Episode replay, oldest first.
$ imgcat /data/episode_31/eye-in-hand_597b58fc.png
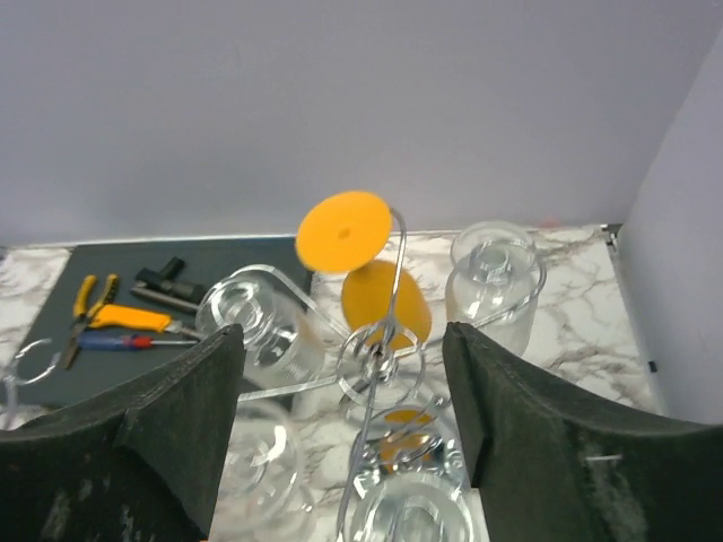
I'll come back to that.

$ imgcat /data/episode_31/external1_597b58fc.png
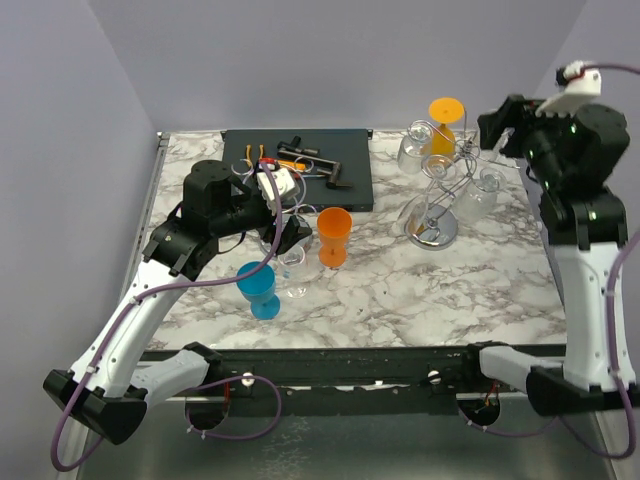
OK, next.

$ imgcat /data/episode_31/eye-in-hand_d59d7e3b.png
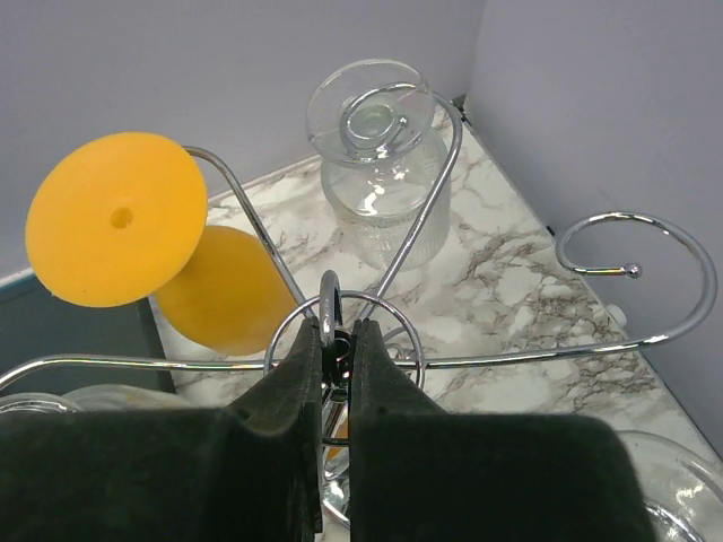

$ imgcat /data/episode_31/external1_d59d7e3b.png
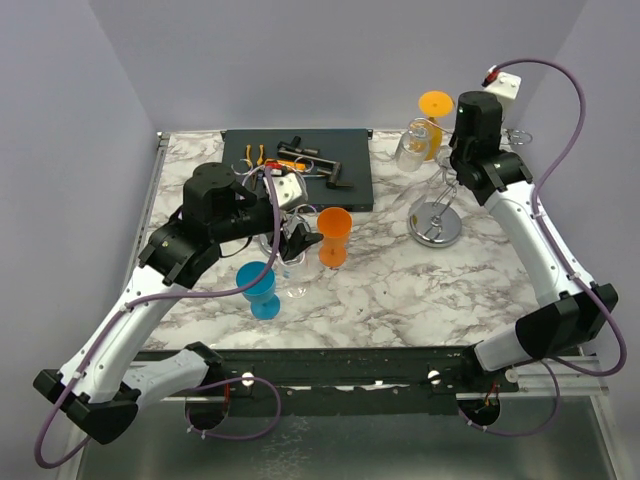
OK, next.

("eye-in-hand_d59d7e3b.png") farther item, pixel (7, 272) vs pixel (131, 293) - Pixel (7, 272).
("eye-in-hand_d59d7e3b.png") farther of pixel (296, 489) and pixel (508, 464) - Pixel (296, 489).
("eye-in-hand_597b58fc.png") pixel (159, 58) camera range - 54.5 cm.
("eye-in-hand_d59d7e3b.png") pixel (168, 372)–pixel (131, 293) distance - 35.9 cm.
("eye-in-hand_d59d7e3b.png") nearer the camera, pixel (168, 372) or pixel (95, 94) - Pixel (95, 94).
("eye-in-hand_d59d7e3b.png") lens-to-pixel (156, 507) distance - 3.3 cm.
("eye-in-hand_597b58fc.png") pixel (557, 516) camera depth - 6.7 cm.
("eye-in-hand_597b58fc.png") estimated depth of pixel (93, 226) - 82.3 cm.
